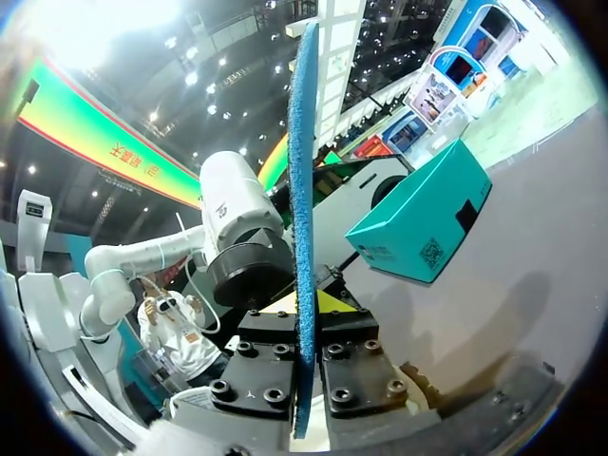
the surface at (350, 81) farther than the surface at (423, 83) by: 1.8 m
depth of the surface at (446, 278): 0.3 m
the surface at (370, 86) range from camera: 6.7 m
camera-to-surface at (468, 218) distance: 0.3 m
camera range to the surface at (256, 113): 5.9 m
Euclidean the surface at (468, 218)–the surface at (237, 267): 0.4 m
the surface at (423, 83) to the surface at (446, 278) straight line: 7.6 m
